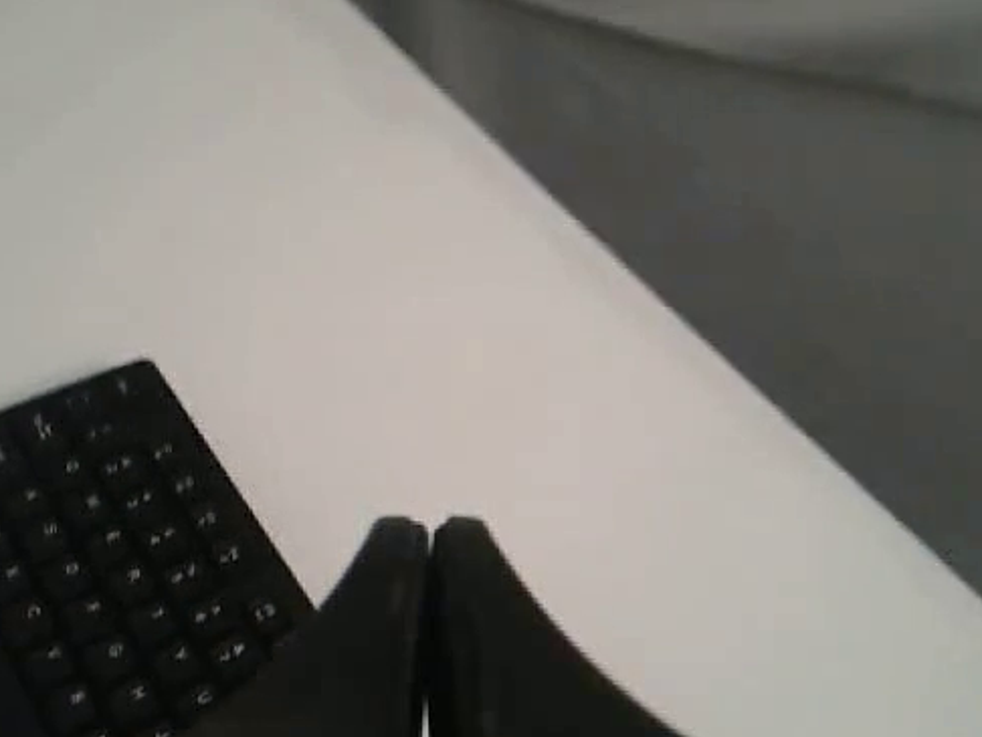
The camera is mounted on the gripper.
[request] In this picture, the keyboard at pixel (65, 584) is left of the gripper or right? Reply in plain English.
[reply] Looks like left.
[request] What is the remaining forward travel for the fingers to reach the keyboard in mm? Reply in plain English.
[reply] Approx. 232 mm.
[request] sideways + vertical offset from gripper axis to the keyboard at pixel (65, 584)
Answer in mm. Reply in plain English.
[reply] Go 134 mm to the left and 140 mm down.
